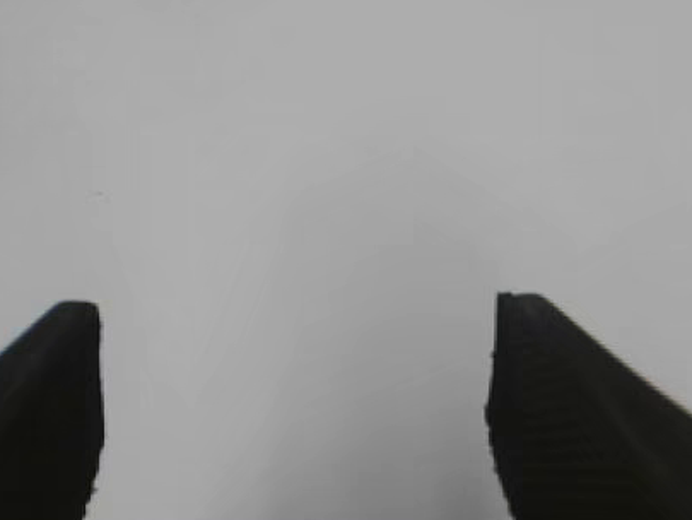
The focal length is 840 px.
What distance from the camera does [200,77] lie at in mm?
462

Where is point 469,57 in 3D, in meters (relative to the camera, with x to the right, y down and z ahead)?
(0.071, -0.116, 0.477)

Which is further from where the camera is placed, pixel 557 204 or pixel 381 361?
pixel 557 204

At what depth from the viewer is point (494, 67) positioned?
1.554 ft

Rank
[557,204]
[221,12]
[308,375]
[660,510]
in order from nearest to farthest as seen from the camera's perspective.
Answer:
[660,510], [308,375], [557,204], [221,12]

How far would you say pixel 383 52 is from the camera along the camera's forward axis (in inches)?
18.79

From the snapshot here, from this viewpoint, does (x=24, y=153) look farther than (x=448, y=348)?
Yes

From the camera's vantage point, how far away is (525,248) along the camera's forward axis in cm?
41.2

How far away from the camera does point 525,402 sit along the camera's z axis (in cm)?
10.8

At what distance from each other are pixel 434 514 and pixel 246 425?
84mm

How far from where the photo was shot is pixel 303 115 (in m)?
0.451

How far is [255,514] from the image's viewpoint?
34.4 cm

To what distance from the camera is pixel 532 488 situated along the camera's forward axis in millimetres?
108

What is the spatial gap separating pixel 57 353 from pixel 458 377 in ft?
0.961

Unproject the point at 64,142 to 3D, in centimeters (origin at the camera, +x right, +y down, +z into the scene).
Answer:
(-14.9, -6.2, 43.6)

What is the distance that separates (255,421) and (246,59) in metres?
0.213

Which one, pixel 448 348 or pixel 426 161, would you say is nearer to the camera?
pixel 448 348

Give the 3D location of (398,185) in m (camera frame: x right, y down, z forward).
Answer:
(0.027, -0.038, 0.429)

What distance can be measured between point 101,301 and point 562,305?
21.4cm

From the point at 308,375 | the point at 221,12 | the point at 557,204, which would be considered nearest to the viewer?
the point at 308,375

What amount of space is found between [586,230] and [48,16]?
0.329 m

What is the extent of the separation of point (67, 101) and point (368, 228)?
182 mm

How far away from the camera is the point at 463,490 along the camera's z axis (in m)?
0.352
